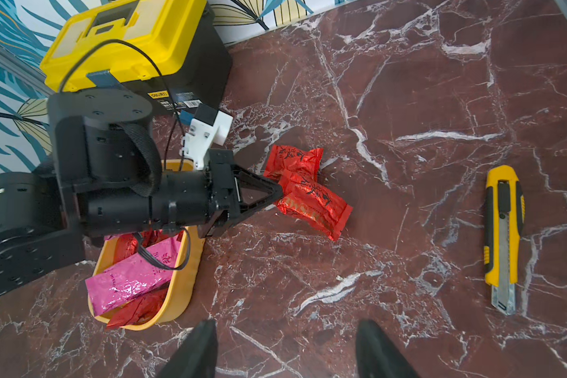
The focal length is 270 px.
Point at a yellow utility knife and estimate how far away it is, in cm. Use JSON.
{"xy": [504, 200], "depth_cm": 31.5}
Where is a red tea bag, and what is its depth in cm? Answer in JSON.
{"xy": [287, 158], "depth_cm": 43.0}
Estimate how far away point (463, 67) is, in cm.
42.0
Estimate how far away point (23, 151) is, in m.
0.74
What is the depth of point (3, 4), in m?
0.61
